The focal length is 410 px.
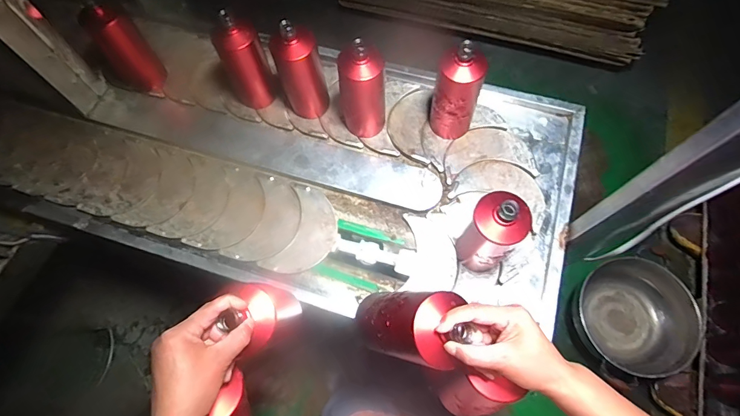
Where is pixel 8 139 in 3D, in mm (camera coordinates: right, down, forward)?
(-777, -147, 891)

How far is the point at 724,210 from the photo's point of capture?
1324 millimetres

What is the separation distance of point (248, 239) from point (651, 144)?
5.104 feet

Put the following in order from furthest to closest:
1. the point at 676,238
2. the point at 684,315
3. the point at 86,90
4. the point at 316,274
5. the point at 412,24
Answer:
the point at 412,24 → the point at 676,238 → the point at 684,315 → the point at 86,90 → the point at 316,274

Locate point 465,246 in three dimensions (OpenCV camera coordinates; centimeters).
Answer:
(17.2, 6.9, 75.0)

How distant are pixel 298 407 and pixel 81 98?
1.020 metres

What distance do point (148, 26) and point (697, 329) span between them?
168.7 centimetres

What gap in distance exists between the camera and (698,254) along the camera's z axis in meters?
1.361

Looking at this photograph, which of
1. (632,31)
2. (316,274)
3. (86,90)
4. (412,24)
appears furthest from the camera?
(412,24)

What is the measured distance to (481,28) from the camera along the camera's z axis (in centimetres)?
165.8

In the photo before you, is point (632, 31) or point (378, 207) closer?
point (378, 207)

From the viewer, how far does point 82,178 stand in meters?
0.832

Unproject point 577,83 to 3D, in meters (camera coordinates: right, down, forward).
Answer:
(0.848, -0.510, 1.694)

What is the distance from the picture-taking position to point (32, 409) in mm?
1129

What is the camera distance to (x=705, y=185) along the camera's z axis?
0.485 meters

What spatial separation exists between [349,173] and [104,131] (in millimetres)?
533

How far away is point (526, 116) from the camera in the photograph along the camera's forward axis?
2.838ft

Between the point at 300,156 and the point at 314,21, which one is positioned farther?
the point at 314,21

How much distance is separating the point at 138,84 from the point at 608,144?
1.631 m

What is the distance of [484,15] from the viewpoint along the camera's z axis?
162.3cm

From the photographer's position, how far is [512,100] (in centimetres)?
86.3

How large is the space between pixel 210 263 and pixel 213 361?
1.273 ft
